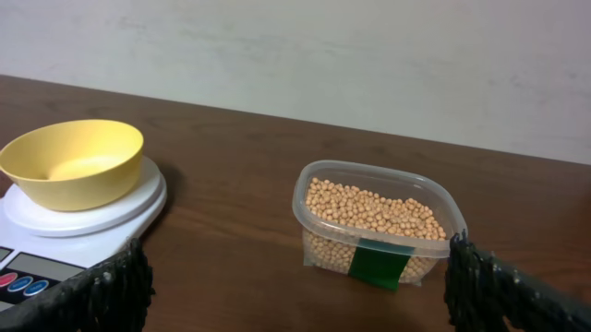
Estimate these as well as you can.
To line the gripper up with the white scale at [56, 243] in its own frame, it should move 21 cm left and 10 cm down.
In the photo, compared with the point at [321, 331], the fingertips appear higher.
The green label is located 19 cm from the end effector's fingertips.
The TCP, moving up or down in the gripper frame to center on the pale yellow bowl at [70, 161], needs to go 6 cm down.
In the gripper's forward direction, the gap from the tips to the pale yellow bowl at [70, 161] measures 21 cm.
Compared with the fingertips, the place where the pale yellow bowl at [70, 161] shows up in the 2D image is higher.
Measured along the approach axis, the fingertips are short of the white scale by 13 cm.
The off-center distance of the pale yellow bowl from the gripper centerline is 24 cm left.
